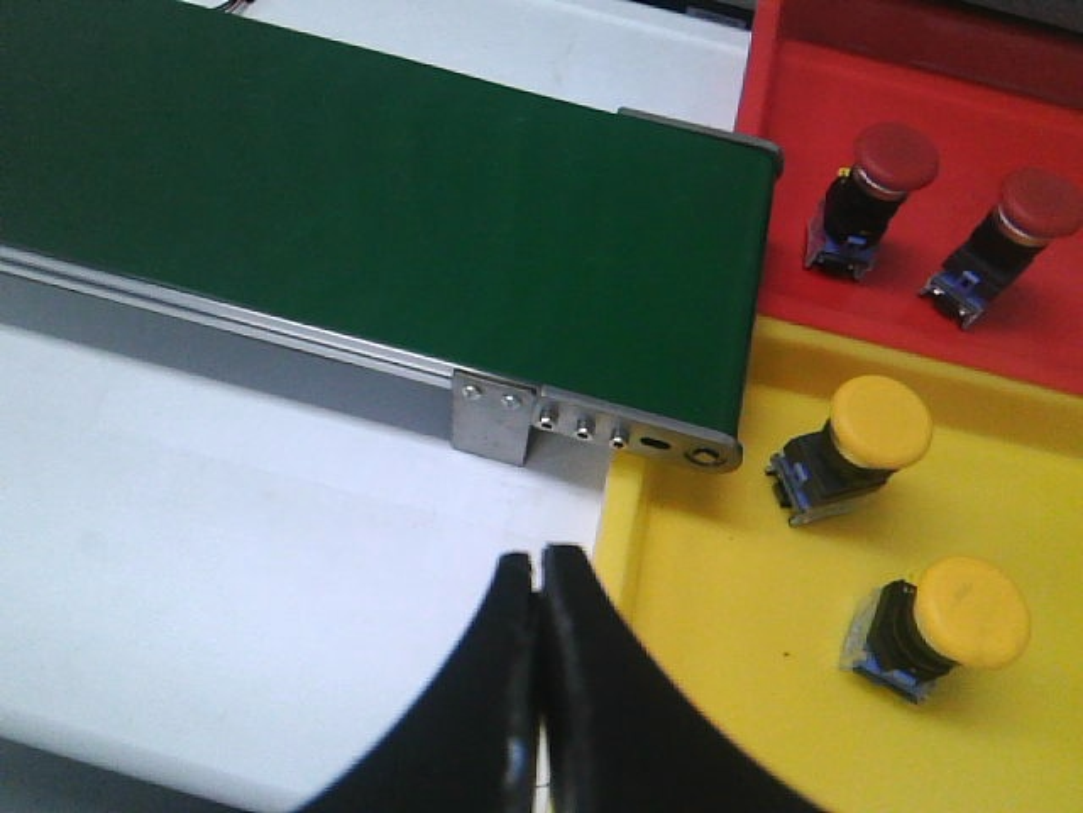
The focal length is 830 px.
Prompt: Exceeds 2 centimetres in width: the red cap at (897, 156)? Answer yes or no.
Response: yes

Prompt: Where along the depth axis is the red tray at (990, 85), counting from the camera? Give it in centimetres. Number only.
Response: 51.3

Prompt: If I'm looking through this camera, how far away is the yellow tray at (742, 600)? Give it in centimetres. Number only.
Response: 34.6

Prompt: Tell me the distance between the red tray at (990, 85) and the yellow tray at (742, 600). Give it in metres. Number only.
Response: 0.373

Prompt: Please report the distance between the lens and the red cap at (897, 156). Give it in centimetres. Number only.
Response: 37.1

